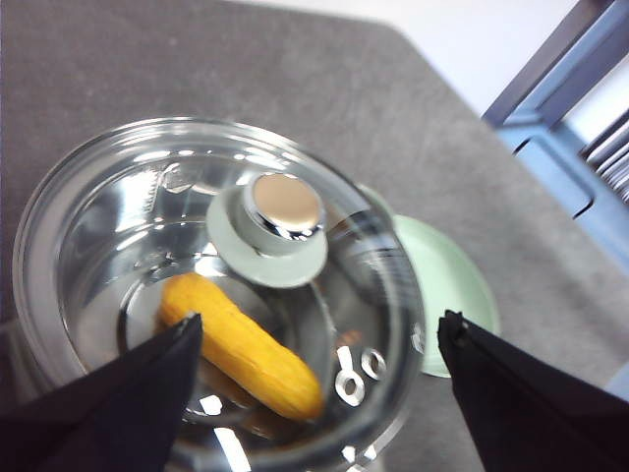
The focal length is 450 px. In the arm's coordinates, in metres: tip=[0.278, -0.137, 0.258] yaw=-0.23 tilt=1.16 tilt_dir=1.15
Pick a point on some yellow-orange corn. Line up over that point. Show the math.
Yellow-orange corn: at (241, 344)
Going straight down, the gripper lands at: (225, 448)
Offset right in the image ≈ 0.009 m
Offset up in the image ≈ 0.077 m
Image right, in the arm's axes = (cos(yaw), sin(yaw)) = (cos(-0.23), sin(-0.23)) = (0.974, -0.228)
Image up, in the arm's axes = (-sin(yaw), cos(yaw)) = (0.228, 0.974)
Move = offset right × image right + offset up × image up = 0.009 × (0.974, -0.228) + 0.077 × (0.228, 0.974) = (0.026, 0.073) m
Target = tip + move = (0.278, -0.137) + (0.026, 0.073) = (0.304, -0.064) m
Length of the move = √(0.026² + 0.073²) = 0.077 m
Lined up before the move (within 0.02 m)? 0.077 ≥ 0.02, so no
